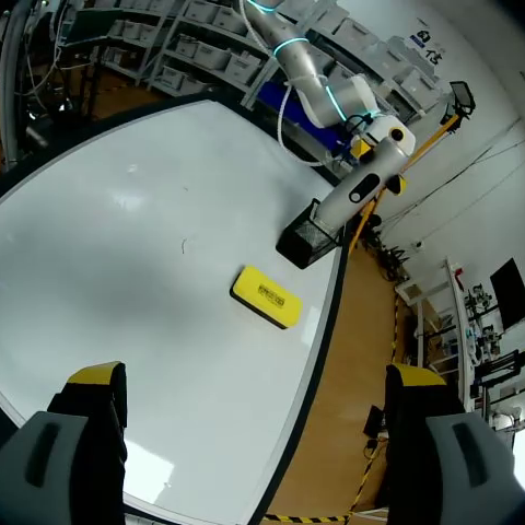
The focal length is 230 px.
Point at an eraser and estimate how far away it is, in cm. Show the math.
Position in the image: (272, 295)
Opposite edges: (236, 276), (299, 320)
Span in the image = √((299 - 236)² + (320 - 276)²) = 77 px
Physical span ≈ 11.6 cm
Depth = focal length × physical span / span in the image = 230 × 11.6 / 77 = 34.6 cm
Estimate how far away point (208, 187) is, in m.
0.41
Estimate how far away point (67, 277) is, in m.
0.22
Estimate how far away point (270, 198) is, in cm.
49.5
